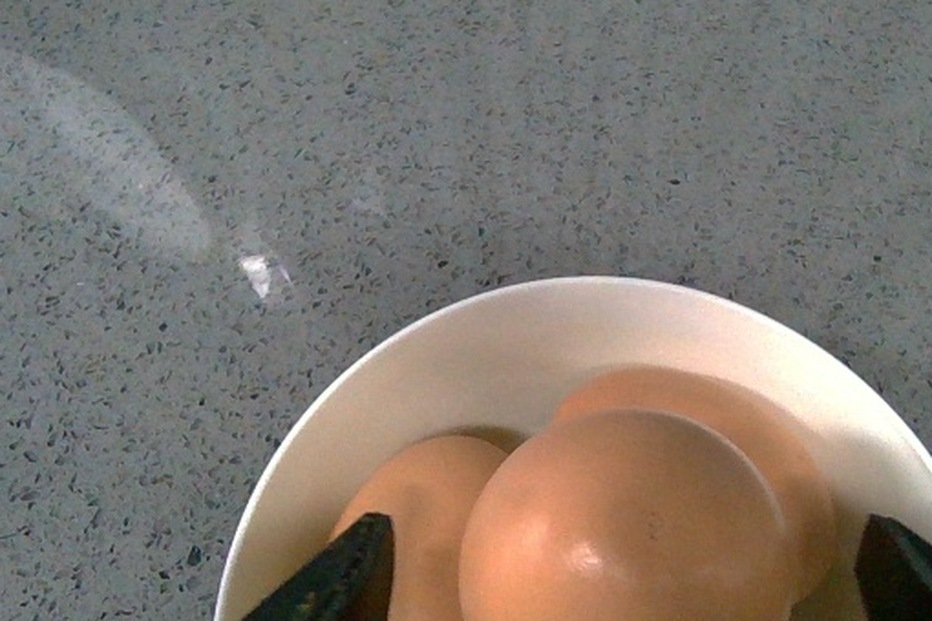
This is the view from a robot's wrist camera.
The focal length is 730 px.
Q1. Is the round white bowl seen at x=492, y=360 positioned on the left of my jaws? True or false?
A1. True

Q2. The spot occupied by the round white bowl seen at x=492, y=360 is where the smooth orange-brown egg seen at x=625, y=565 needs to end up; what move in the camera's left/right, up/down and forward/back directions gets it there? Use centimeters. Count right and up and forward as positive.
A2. (-2.0, +2.3, +5.7)

